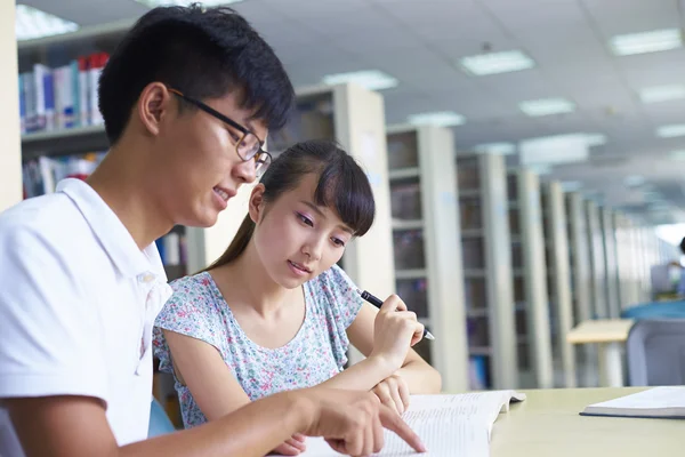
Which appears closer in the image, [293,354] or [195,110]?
[195,110]

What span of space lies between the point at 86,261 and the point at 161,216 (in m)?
0.13

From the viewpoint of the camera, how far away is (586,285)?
1028 centimetres

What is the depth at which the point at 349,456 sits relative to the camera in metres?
0.88

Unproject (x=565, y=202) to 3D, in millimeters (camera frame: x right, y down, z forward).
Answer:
(3152, -363, 10602)

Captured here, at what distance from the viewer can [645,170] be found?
1471 centimetres

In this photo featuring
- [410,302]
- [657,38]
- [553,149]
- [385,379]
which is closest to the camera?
[385,379]

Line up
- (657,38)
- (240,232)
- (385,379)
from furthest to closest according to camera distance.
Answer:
(657,38), (240,232), (385,379)

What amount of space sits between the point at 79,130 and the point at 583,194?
56.9 feet

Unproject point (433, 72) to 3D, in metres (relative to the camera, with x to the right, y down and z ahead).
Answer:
(0.89, -1.53, 7.37)

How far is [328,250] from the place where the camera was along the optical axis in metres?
1.32

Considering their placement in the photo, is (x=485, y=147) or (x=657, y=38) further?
(x=485, y=147)

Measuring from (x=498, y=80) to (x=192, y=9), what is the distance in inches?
288

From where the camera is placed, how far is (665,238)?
29.7 meters

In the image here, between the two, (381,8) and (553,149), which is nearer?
(381,8)

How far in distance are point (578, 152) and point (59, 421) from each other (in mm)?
12171

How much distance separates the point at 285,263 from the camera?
1305 millimetres

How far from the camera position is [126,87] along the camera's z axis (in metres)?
0.84

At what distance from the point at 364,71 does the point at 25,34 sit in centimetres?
304

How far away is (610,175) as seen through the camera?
15102 mm

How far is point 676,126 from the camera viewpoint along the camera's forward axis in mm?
10438

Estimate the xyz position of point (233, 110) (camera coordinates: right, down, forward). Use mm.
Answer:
(-120, -130, 828)

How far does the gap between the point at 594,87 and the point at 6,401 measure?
8292mm
